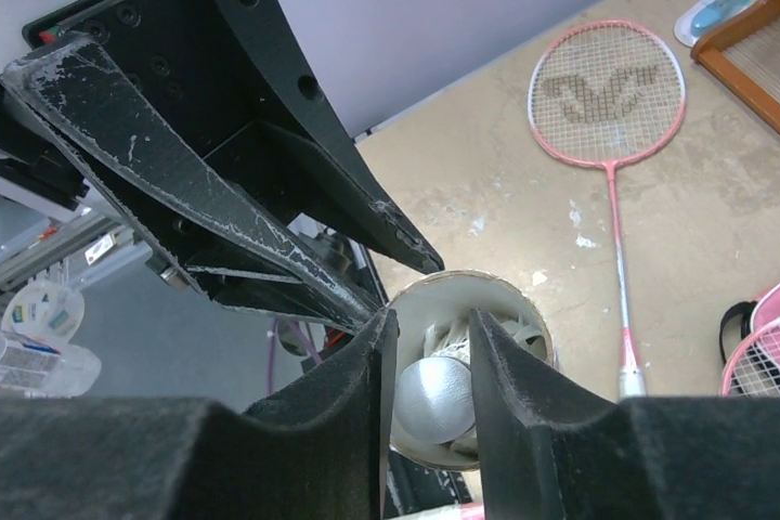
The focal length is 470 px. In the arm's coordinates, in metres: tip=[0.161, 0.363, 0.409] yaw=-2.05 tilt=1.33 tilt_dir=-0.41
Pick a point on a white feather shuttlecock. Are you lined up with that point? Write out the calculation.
White feather shuttlecock: at (436, 397)
Going straight down, the gripper lands at: (448, 331)
Error right in the picture: about -0.001 m
Error up in the picture: about -0.025 m
Picture right, in the arm's axes = (cos(yaw), sin(yaw)) = (cos(-2.05), sin(-2.05)) = (-0.461, -0.887)
Picture up, in the arm's axes = (-sin(yaw), cos(yaw)) = (0.887, -0.461)
Move = error right * picture right + error up * picture up = -0.001 * (-0.461, -0.887) + (-0.025) * (0.887, -0.461) = (-0.022, 0.012) m
New position = tip + move = (0.161, 0.363) + (-0.022, 0.012) = (0.139, 0.375) m
Distance to move = sqrt((-0.022)^2 + 0.012^2) = 0.025 m
Lined up (within 0.02 m)? 0.025 >= 0.02, so no
